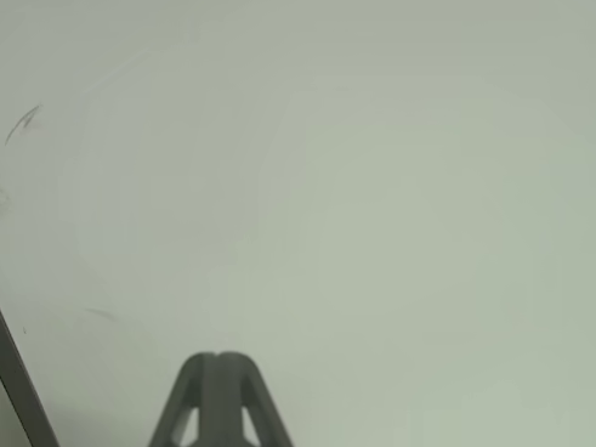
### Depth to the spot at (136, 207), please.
67.5 cm

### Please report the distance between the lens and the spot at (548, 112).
63.1 cm

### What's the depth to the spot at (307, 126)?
63.9 cm

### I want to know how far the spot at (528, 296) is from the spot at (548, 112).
21.9 cm

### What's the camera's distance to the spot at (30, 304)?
73.3 cm

